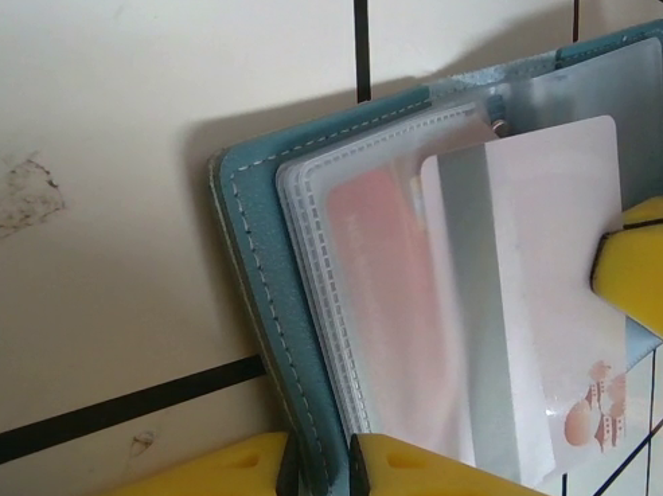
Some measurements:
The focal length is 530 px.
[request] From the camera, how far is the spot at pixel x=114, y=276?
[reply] 7.3 centimeters.
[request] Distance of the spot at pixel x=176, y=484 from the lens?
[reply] Roughly 7.1 centimeters.
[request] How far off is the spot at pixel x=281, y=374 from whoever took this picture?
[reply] Roughly 8.6 centimeters from the viewpoint.
